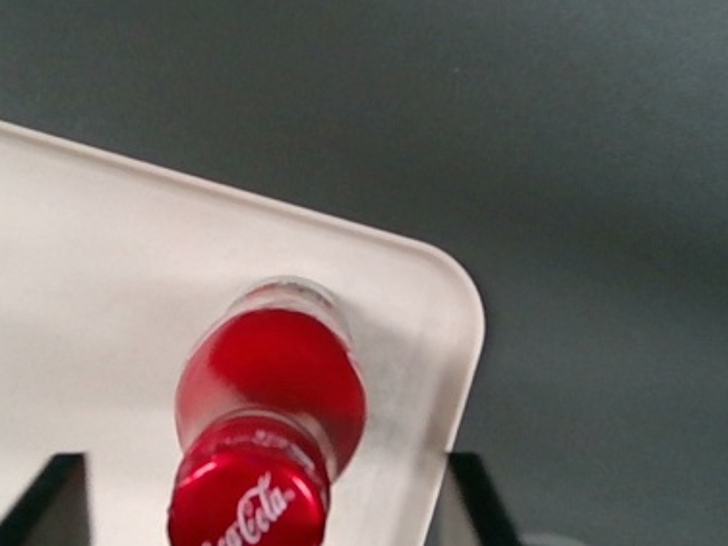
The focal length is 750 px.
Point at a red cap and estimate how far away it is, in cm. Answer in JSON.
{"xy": [248, 508], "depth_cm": 15.5}
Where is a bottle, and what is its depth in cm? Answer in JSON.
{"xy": [252, 463], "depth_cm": 15.6}
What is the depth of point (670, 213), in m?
0.300
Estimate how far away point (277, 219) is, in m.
0.297
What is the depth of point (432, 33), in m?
0.297
